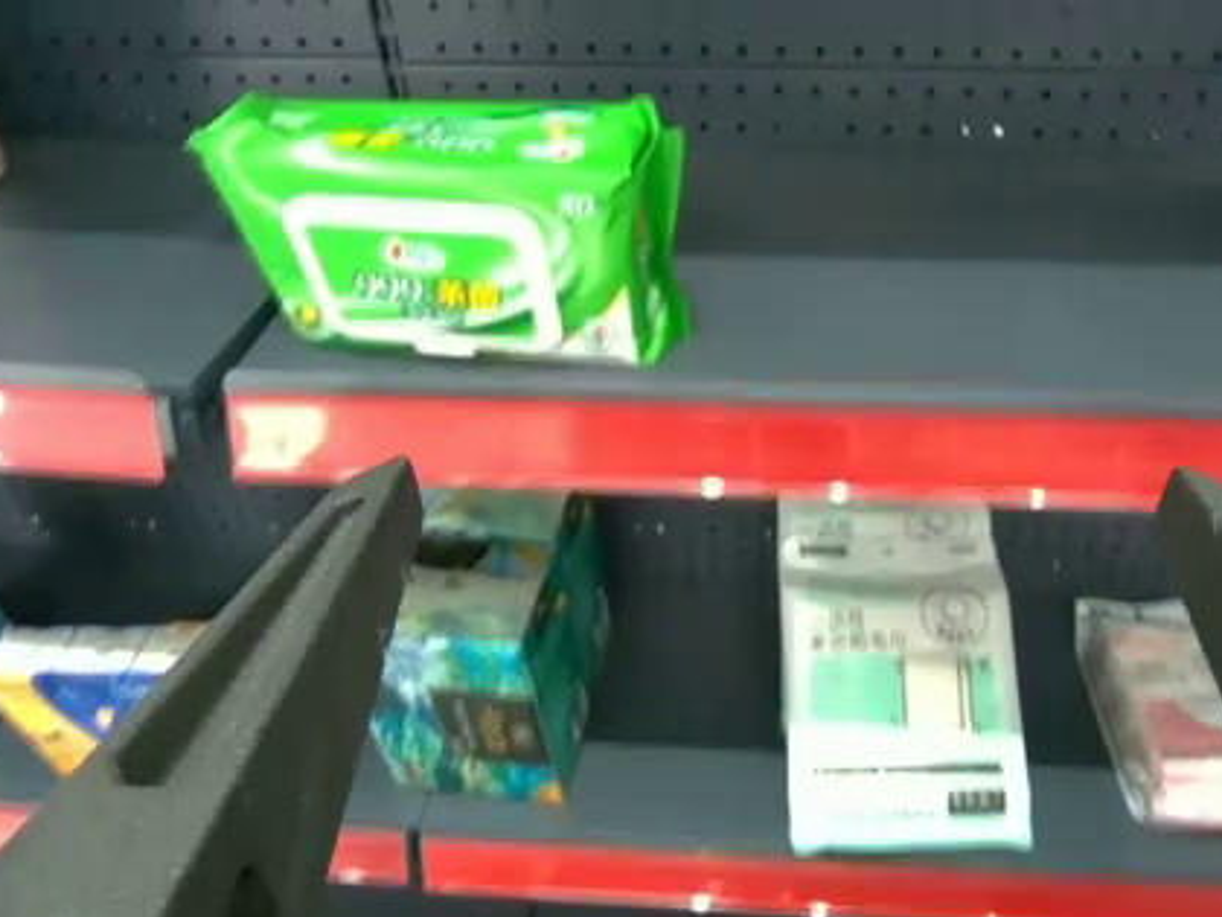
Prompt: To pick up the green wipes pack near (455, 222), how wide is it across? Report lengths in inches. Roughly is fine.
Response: The breadth of the green wipes pack near (455, 222) is about 4 in.

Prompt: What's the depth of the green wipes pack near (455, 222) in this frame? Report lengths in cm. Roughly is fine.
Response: From the lens, the green wipes pack near (455, 222) is about 42 cm away.

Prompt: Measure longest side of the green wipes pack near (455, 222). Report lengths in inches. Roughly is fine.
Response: At its longest, the green wipes pack near (455, 222) measures roughly 8 in.

